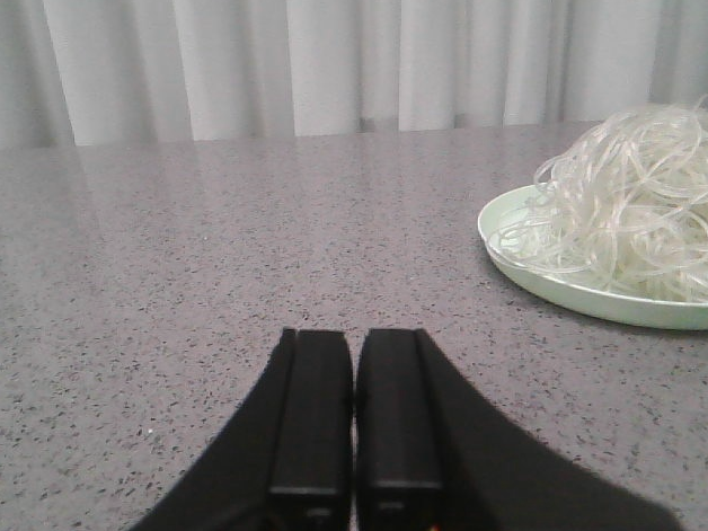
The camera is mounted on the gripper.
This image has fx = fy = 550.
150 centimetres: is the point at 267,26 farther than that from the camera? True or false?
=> False
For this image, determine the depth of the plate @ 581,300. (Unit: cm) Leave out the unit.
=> 27.7
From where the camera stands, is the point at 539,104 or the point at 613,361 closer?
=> point at 613,361
